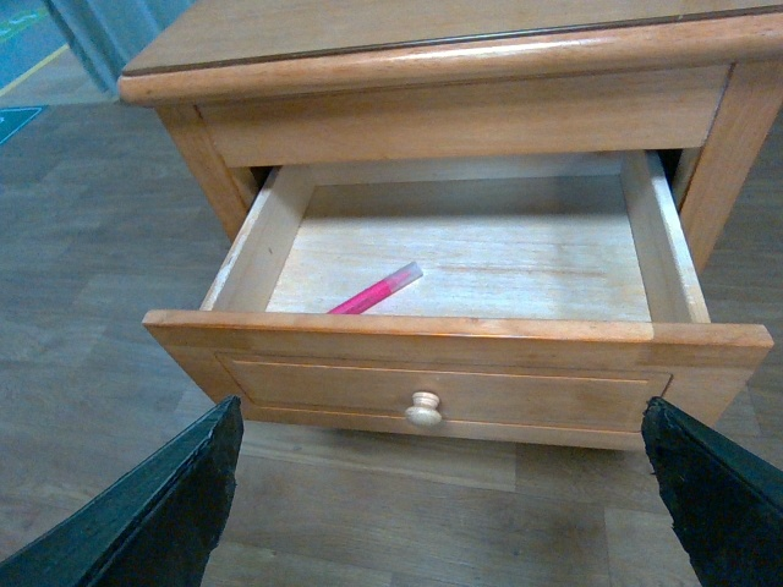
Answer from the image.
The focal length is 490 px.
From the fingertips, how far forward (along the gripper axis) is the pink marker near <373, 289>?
30.6 cm
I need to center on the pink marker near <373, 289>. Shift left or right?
left
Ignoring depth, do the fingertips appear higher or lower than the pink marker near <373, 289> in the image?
lower
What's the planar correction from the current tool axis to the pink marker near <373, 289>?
left 2.5 cm and down 14.0 cm
